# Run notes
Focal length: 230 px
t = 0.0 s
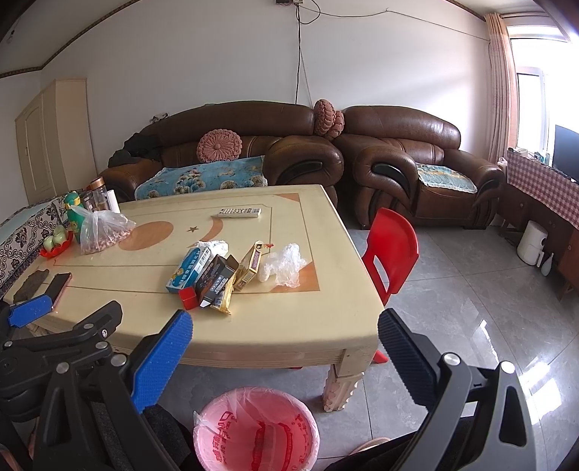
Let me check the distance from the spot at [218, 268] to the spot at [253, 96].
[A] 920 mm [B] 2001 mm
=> [B]
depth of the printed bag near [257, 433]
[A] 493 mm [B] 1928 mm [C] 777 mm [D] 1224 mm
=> [A]
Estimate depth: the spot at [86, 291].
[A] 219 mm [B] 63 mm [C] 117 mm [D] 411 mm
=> [D]
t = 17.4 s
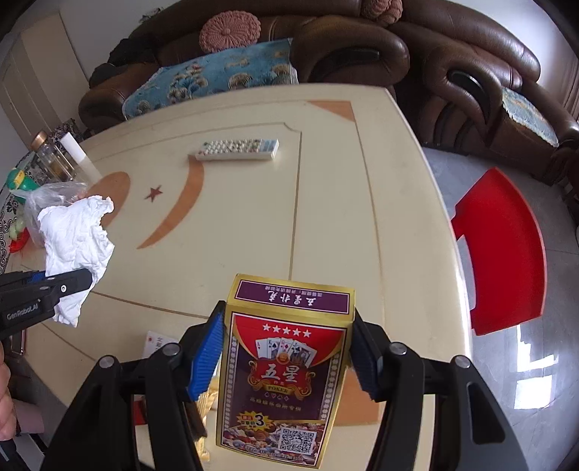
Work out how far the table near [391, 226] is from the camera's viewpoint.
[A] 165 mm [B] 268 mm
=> [B]
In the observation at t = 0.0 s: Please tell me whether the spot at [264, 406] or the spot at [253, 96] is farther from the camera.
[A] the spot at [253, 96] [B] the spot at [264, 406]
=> [A]
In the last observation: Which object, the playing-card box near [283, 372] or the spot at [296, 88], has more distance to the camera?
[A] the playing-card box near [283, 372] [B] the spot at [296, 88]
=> [B]
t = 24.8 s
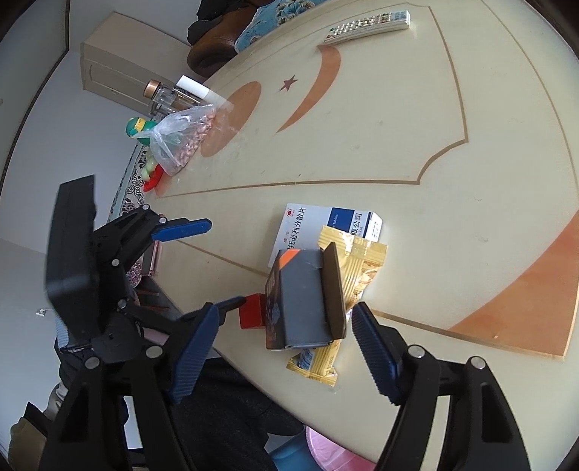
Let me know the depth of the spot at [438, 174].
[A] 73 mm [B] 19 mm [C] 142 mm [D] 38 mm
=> [C]
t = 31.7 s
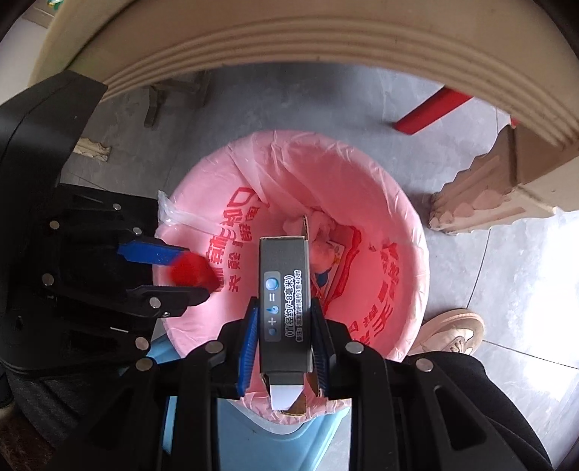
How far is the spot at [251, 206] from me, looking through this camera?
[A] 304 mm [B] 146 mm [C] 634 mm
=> [A]
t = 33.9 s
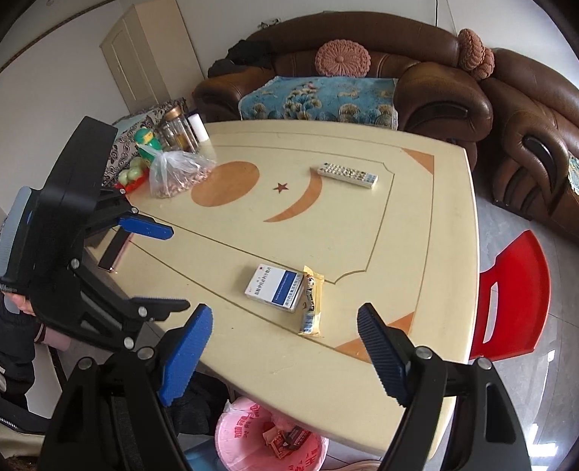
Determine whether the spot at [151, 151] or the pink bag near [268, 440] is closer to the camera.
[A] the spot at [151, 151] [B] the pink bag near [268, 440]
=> [B]
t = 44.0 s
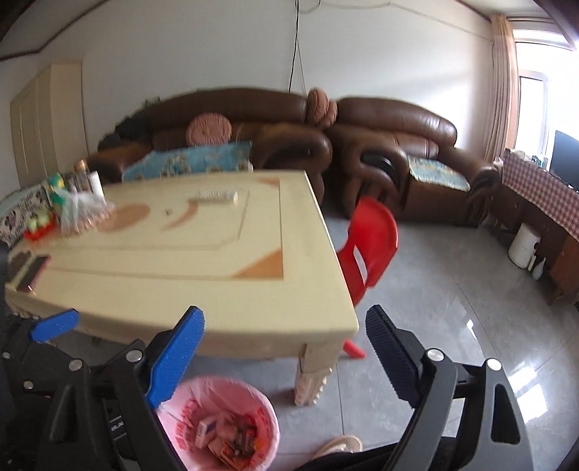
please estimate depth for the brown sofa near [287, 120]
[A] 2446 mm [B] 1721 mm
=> [B]
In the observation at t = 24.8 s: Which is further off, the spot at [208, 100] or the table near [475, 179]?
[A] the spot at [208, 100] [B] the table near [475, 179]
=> [A]
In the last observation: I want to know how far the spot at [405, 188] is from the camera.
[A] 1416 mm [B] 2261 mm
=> [A]
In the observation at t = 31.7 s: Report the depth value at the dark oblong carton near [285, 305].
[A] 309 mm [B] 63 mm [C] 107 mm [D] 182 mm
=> [C]
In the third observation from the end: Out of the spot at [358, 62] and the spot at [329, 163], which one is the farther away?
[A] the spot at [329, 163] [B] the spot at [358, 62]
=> [A]
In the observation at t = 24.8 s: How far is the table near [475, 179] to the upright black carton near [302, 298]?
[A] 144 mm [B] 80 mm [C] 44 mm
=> [A]
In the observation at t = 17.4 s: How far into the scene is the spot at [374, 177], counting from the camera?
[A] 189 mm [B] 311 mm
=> [B]
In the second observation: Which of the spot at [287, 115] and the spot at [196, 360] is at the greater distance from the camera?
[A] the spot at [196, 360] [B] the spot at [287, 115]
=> [B]
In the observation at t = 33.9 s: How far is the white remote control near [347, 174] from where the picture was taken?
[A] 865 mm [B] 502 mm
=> [B]
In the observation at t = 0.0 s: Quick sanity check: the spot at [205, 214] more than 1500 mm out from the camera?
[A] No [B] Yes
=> [A]
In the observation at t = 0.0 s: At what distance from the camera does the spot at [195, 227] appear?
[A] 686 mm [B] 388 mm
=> [A]
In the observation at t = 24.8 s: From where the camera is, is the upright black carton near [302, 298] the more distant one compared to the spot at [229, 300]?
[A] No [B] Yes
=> [A]
